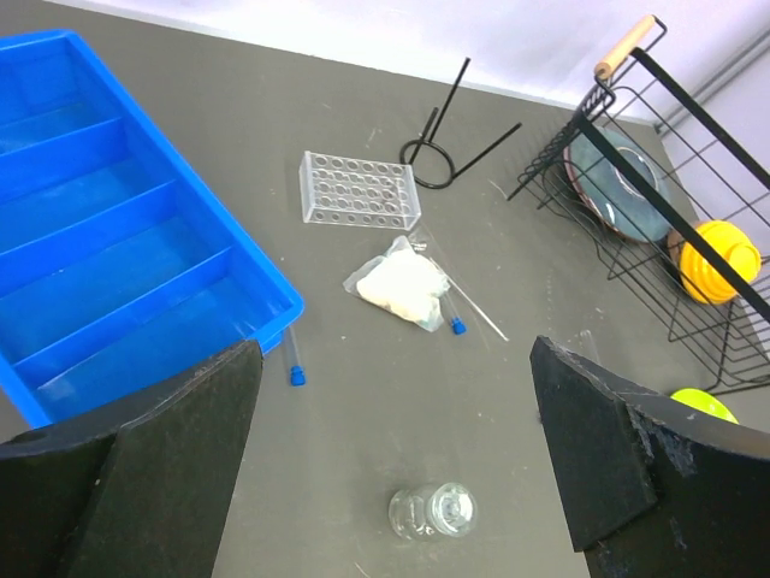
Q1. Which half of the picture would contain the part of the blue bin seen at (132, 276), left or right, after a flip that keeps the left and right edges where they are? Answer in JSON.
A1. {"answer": "left"}

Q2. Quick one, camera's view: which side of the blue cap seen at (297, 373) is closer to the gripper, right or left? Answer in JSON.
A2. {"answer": "right"}

